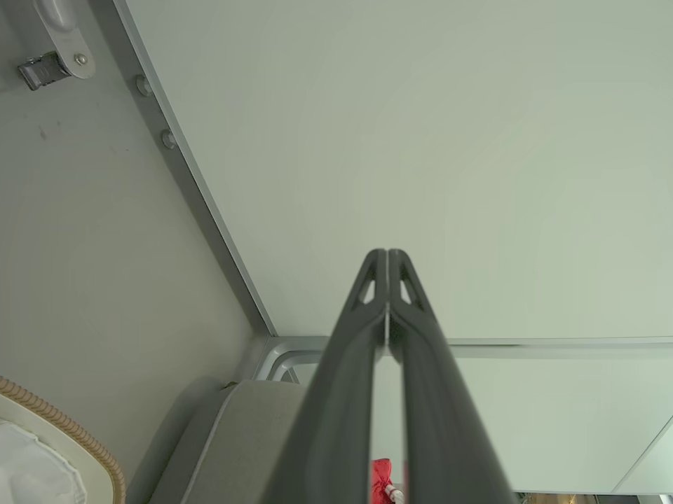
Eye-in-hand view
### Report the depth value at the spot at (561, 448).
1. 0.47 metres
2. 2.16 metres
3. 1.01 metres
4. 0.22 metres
3. 1.01 metres

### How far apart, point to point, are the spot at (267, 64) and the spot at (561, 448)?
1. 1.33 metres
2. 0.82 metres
1. 1.33 metres

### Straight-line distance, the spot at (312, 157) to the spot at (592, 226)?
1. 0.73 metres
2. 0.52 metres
2. 0.52 metres

